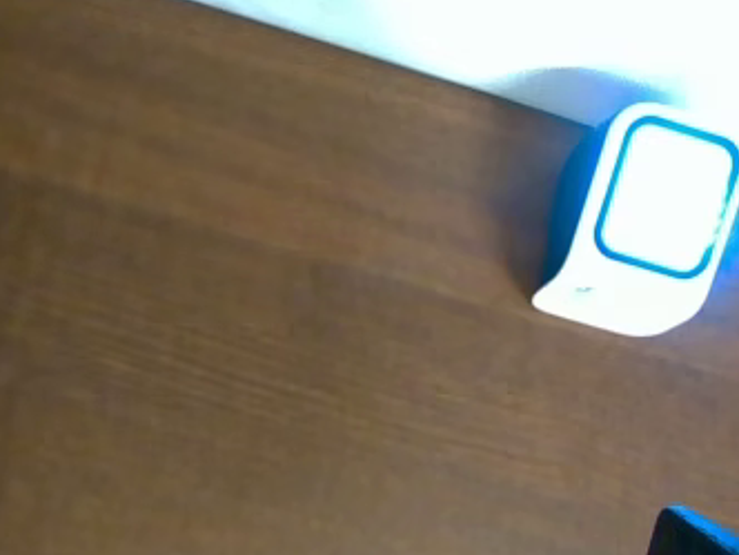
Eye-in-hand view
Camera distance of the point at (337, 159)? 49.1 centimeters
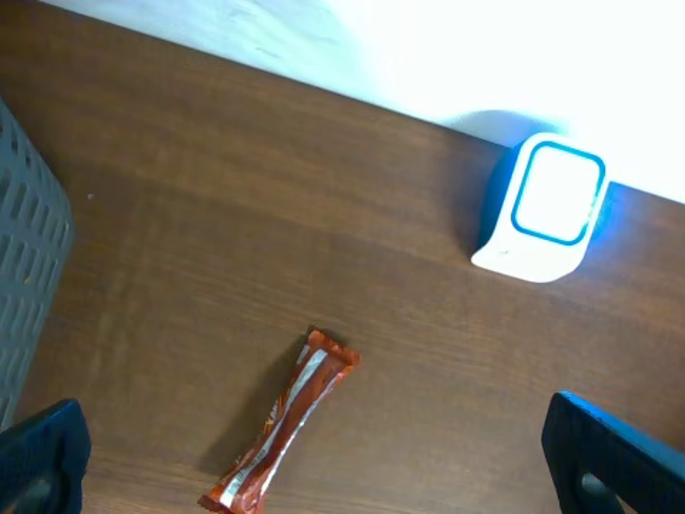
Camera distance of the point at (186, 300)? 43.0 centimeters
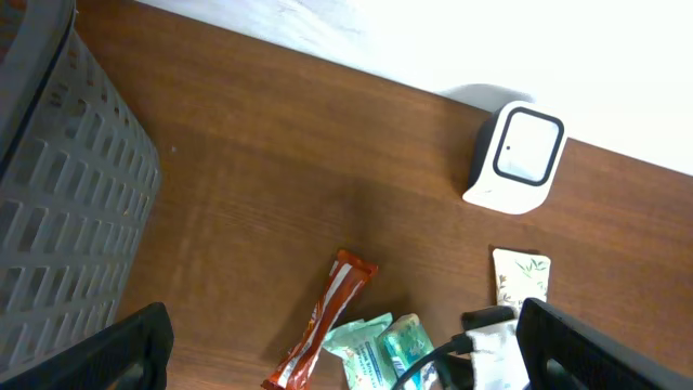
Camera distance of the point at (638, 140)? 49.1 centimeters
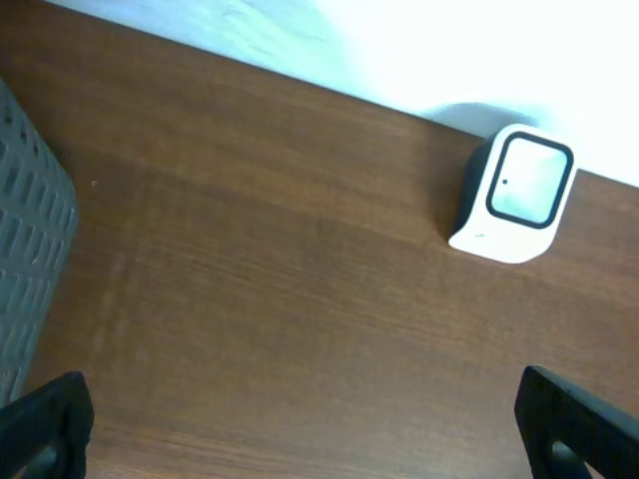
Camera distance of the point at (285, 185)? 47.3 centimeters
